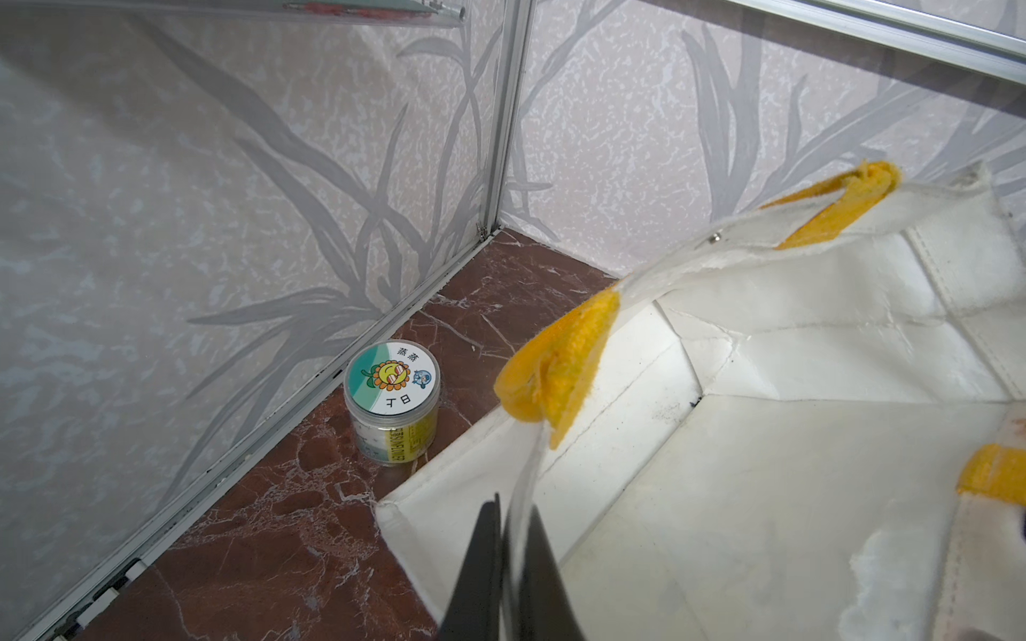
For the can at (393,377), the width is 7.5 cm.
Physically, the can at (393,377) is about 10.9 cm in length.
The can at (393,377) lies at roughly 32.0 cm from the camera.
